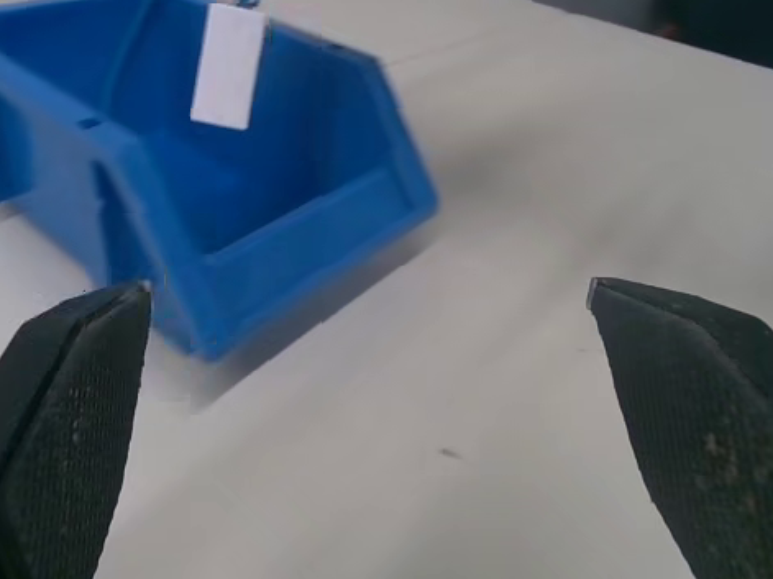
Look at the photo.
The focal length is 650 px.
Input: depth of the coupler
Answer in a sentence.
Output: Relative to the camera, the coupler sits at a depth of 8 in.
